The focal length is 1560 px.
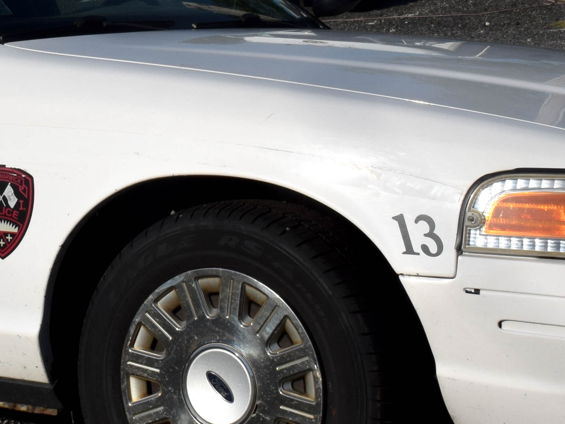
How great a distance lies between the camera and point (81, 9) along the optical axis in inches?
156

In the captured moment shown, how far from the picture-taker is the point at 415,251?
3.10 m

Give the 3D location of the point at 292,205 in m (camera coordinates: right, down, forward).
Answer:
(0.02, -0.01, 3.28)

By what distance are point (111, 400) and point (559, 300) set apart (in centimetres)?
99

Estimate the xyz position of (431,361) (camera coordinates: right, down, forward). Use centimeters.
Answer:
(30, 30, 325)

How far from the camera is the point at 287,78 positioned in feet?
11.1

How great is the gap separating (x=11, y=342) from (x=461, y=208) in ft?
3.58

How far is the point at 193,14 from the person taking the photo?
163 inches

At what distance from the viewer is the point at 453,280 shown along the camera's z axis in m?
3.08

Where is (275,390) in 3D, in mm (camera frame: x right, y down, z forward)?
(-18, 367, 3261)

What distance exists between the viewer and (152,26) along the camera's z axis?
13.0 feet

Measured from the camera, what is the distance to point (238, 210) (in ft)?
10.7

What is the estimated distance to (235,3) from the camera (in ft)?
14.3

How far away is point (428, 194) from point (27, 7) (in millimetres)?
1294

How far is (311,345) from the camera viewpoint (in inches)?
126
